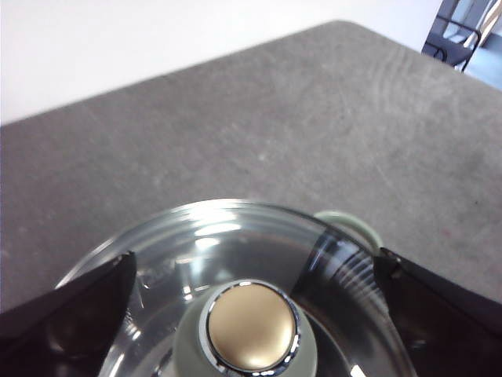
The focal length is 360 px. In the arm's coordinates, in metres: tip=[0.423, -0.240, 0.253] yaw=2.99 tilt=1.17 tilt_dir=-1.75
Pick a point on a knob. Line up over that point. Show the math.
Knob: pixel (252, 328)
Where the gripper would land: (249, 319)
Error right in the picture ≈ 0.002 m
Error up in the picture ≈ -0.005 m
Picture right, in the arm's axes = (cos(yaw), sin(yaw)) = (cos(2.99), sin(2.99)) = (-0.989, 0.151)
Picture up, in the arm's axes = (-sin(yaw), cos(yaw)) = (-0.151, -0.989)
Move = error right × picture right + error up × picture up = 0.002 × (-0.989, 0.151) + (-0.005) × (-0.151, -0.989) = (-0.001, 0.005) m
Target = tip + move = (0.423, -0.240) + (-0.001, 0.005) = (0.422, -0.235) m
Distance to move = √((-0.001)² + 0.005²) = 0.005 m
Already lined up (within 0.02 m)? 0.005 < 0.02, so yes
